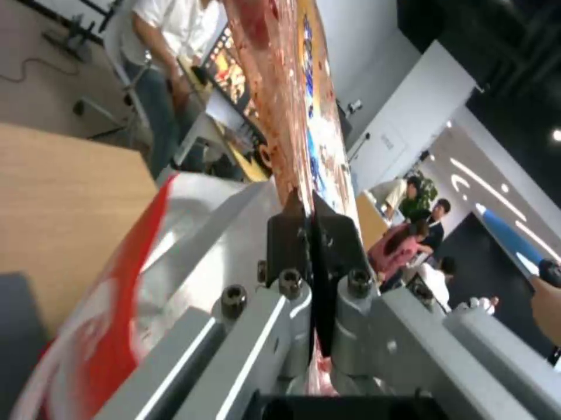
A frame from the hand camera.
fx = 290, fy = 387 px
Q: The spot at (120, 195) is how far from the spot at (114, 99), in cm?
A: They're about 217.1 cm apart.
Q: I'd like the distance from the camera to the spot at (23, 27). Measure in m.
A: Maybe 2.066 m.
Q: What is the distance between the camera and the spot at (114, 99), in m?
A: Looks like 2.411 m.
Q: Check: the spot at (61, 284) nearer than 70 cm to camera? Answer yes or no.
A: yes
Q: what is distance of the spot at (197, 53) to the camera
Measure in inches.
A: Approximately 77.9 in.
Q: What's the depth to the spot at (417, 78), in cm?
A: About 484.9 cm.
